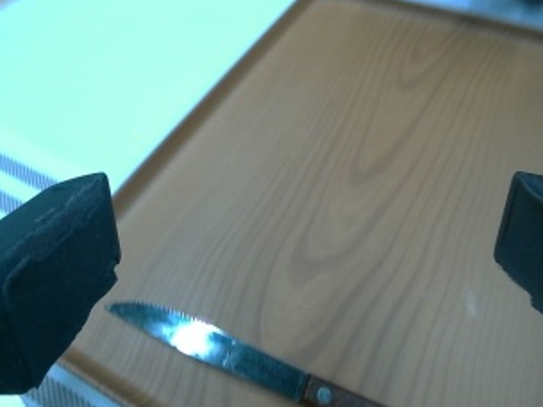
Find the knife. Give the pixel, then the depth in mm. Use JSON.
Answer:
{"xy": [231, 352], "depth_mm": 187}

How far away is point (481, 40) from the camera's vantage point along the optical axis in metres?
0.33

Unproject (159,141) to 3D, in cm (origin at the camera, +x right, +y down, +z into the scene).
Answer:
(-8.0, -4.4, 27.9)

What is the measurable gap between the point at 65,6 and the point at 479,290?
1.491 ft

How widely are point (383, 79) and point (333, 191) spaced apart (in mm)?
122

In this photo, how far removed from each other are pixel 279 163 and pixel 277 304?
0.319 feet

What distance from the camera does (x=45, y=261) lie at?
0.210 ft

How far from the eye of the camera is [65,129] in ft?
0.95

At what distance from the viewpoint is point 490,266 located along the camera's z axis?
209 millimetres

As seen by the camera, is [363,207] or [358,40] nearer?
[363,207]

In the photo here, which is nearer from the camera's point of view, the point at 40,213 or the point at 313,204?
the point at 40,213

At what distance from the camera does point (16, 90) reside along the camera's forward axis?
1.050 ft

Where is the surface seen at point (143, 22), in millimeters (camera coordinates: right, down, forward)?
(-124, -176, 376)

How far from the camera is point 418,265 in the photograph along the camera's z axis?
0.21 metres

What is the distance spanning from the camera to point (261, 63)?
32.2cm

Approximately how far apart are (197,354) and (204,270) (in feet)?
0.15

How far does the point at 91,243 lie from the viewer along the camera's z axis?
0.248 ft
